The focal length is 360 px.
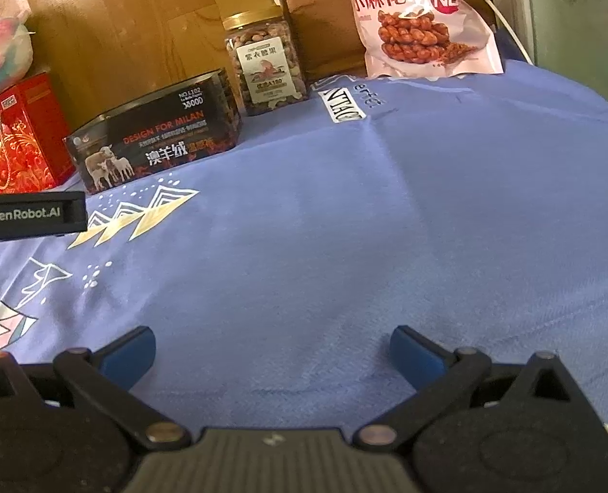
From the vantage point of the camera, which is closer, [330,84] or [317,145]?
[317,145]

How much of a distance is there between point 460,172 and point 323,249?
11.4cm

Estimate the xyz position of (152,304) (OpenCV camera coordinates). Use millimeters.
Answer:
(-92, 36, 203)

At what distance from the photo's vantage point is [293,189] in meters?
0.26

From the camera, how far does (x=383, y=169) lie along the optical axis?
254 mm

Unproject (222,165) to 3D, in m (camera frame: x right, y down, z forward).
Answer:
(-0.076, -0.077, 0.326)

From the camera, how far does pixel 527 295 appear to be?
0.480 feet

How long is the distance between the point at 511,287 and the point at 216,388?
147 mm

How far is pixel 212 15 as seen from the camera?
46.4cm

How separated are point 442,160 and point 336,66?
1.176 ft

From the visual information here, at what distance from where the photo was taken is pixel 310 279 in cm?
19.0

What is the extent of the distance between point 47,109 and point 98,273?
1.360 feet

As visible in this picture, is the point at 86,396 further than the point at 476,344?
No

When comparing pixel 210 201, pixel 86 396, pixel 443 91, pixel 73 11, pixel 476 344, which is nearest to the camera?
pixel 86 396

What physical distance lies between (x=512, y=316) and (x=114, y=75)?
0.64m

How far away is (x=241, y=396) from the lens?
14.4cm

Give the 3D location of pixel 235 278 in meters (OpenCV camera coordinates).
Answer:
(-0.039, 0.019, 0.205)

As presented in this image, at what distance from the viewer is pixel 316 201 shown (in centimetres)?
24.5

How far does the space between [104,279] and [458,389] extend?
24.3cm

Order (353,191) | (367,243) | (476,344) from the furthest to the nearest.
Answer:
(353,191) → (367,243) → (476,344)

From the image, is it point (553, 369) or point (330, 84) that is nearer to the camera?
point (553, 369)

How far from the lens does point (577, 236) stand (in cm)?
16.2

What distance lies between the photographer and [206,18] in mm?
465
